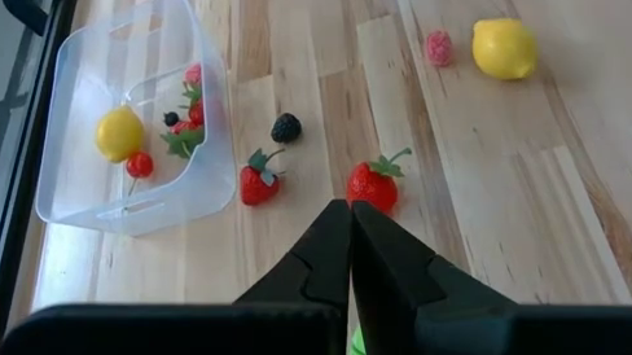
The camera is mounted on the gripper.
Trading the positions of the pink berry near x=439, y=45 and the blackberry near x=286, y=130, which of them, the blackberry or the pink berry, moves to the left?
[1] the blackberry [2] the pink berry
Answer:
[2]
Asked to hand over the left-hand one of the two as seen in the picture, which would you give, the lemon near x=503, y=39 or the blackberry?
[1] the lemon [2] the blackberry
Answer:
[2]
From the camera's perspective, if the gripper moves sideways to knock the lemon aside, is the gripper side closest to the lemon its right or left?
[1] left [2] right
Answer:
[2]
